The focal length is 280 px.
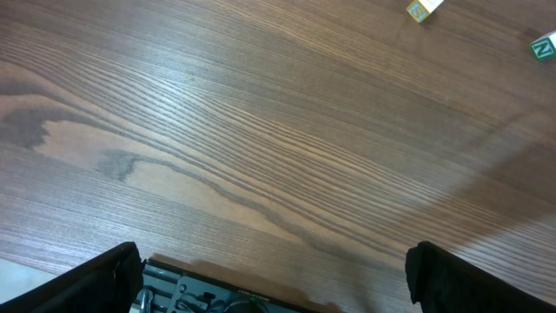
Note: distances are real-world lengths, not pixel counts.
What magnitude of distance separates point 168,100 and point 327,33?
24.9cm

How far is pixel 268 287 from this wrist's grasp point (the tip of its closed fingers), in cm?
34.0

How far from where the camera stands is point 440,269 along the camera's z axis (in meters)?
0.08

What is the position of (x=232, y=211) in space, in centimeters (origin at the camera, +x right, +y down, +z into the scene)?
(-6.6, 7.6, 39.8)

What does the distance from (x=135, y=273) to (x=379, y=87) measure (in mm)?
406

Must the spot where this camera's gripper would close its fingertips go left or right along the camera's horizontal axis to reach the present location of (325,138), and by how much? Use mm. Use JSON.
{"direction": "right", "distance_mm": 68}

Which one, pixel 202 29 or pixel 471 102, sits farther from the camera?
pixel 471 102

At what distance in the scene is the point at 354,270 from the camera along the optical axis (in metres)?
0.41

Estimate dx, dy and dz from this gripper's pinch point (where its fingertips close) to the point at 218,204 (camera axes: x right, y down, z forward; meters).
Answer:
(-0.084, 0.033, 0.301)

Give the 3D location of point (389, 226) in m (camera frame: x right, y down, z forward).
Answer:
(0.164, 0.102, 0.416)

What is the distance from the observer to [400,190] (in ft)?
1.37

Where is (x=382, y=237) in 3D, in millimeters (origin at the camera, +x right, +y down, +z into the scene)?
(153, 118, 414)

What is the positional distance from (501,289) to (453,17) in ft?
1.62

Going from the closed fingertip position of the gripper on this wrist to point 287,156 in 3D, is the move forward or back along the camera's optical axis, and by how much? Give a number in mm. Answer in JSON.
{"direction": "forward", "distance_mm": 310}

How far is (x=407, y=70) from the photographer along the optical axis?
0.42 m

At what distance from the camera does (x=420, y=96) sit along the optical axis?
0.42 m

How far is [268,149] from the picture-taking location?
403 millimetres

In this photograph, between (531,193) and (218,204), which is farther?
(531,193)

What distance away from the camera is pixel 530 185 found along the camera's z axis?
43.5cm

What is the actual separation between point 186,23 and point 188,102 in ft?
0.37

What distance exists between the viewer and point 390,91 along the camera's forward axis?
0.42 m

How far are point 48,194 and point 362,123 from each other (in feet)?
1.47

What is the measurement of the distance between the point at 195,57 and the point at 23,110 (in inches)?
9.55

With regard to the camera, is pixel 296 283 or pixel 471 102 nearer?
pixel 296 283

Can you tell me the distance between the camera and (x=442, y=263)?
0.262 ft
